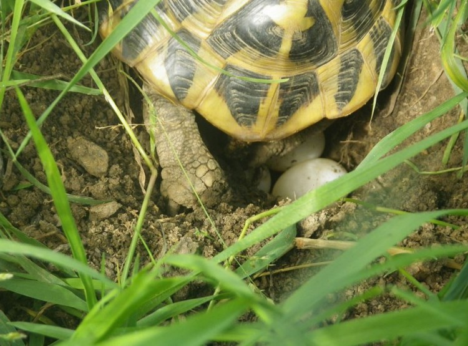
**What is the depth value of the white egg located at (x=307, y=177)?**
30.8 cm

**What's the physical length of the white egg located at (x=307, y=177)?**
3.3 cm

